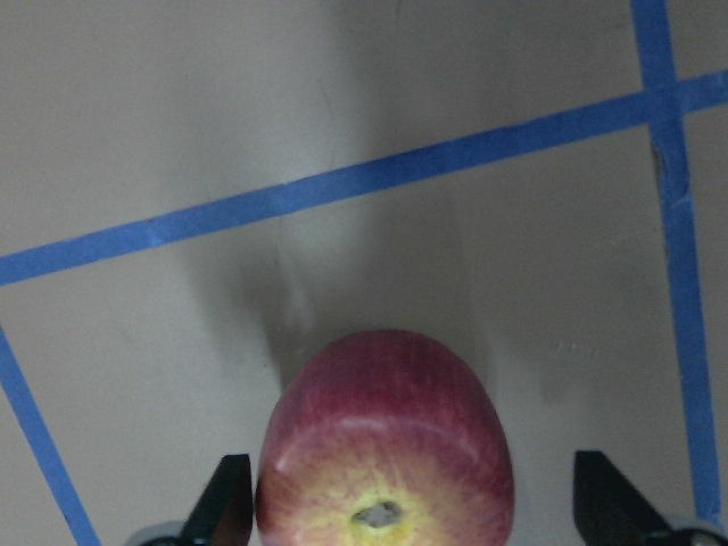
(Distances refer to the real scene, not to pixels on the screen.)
The segment joining pixel column 77, row 242 and pixel column 404, row 474 has a length of 13.1 cm.
Judging by eye, pixel column 611, row 110 is 16.1 cm from the camera.
Weighing pixel column 77, row 242 against pixel column 404, row 474 for camera distance, the nearer is pixel column 404, row 474.
Pixel column 545, row 58 and pixel column 477, row 316 are 8.4 cm apart.
